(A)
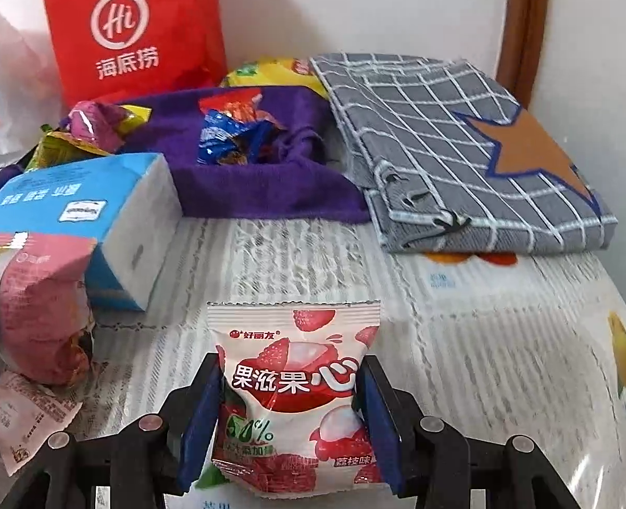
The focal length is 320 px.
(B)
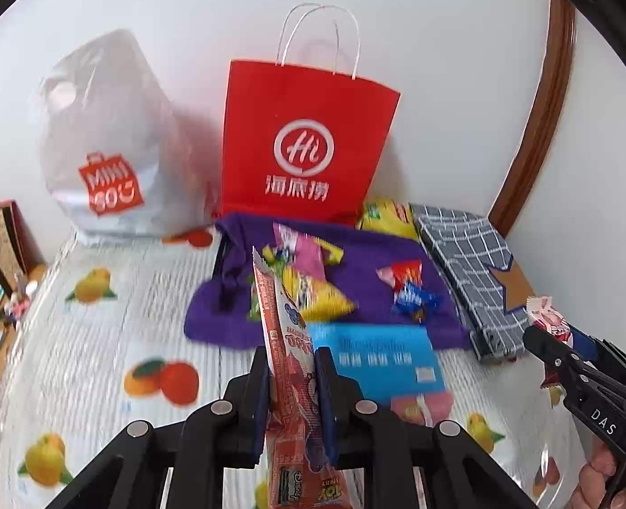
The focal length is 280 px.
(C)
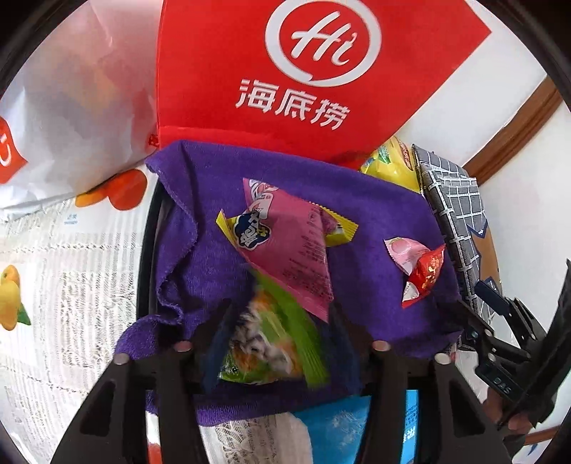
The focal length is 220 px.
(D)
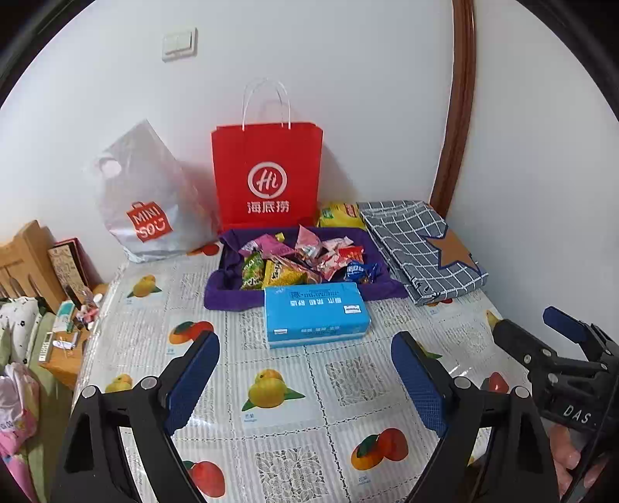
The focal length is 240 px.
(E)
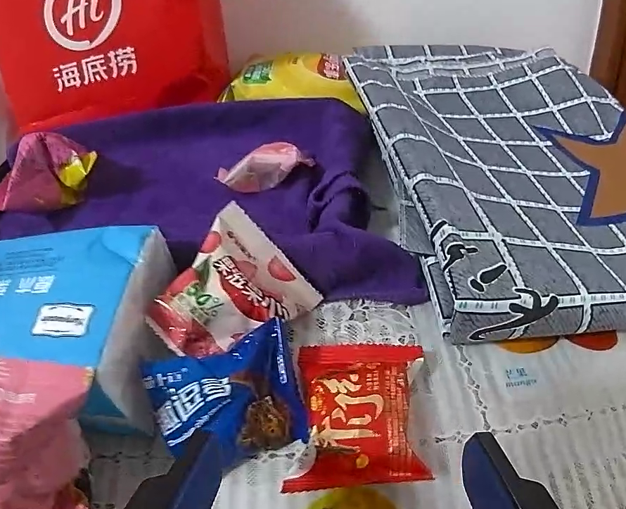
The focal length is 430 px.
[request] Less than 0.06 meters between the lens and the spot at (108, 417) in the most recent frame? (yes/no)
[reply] No.
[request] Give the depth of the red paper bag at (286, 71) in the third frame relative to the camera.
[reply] 0.12 meters.
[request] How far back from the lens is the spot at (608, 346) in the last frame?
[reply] 0.19 meters.
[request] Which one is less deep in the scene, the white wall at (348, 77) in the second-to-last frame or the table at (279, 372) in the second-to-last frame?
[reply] The table.
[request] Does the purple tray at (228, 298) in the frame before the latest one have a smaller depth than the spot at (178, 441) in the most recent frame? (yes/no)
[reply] No.
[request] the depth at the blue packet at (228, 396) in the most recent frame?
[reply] 0.15 meters.
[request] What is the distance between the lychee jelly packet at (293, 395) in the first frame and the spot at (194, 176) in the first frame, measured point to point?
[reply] 0.16 meters.
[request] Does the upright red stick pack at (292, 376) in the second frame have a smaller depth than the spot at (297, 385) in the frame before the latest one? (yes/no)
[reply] Yes.
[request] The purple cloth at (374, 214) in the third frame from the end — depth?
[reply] 0.25 meters.
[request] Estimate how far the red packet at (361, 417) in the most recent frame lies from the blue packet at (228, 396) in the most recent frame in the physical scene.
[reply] 0.05 meters.
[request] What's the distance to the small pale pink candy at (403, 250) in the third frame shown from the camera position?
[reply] 0.23 meters.
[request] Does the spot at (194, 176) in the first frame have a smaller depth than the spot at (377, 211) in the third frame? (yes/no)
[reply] Yes.
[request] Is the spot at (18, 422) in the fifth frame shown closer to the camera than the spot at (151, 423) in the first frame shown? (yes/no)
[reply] No.
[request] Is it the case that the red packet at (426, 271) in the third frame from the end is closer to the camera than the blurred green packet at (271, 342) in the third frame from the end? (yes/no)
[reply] No.
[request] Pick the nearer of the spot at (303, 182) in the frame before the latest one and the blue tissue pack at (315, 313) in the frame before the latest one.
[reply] The blue tissue pack at (315, 313) in the frame before the latest one.
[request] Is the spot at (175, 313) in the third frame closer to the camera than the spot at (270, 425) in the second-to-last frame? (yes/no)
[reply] Yes.
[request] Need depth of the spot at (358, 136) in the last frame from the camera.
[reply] 0.32 meters.
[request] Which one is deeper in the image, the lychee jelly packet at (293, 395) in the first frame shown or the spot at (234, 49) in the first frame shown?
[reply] The spot at (234, 49) in the first frame shown.
